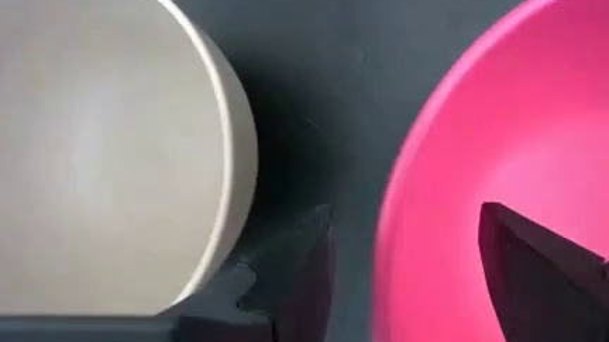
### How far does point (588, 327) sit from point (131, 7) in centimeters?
about 18.7 cm

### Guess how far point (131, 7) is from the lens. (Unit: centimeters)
about 18.6 cm

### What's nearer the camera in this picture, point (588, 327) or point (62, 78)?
point (588, 327)

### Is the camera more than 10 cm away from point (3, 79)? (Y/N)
Y

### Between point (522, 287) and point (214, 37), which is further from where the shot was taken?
point (214, 37)

